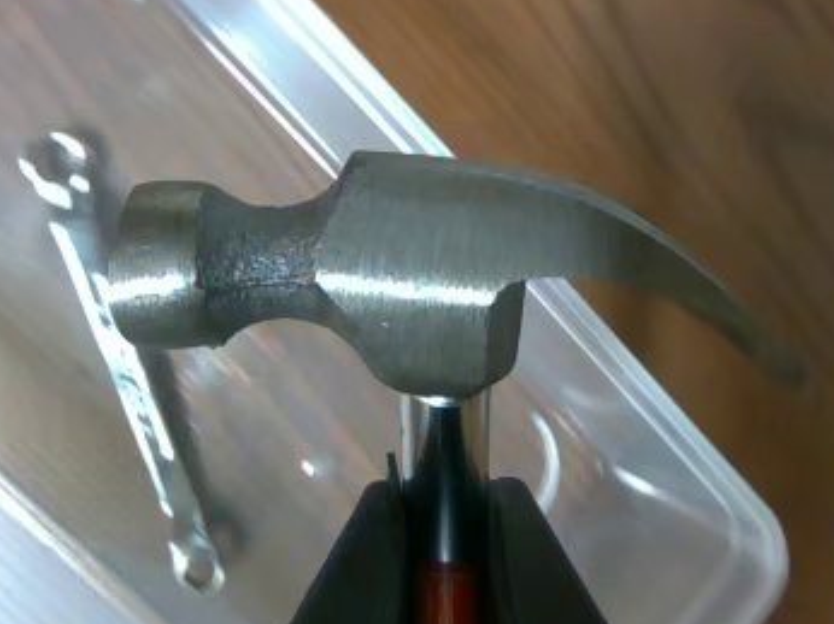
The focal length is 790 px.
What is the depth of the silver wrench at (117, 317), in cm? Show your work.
Physical size ≈ 17.3 cm
Opposite edges: (48, 136), (221, 586)
Apparent size = √((221 - 48)² + (586 - 136)²) = 482 px
Depth = focal length × physical size / apparent size = 790 × 17.3 / 482 = 28.4 cm
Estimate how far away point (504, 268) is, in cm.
7.5
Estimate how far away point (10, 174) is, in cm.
27.1
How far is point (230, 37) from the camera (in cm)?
28.8
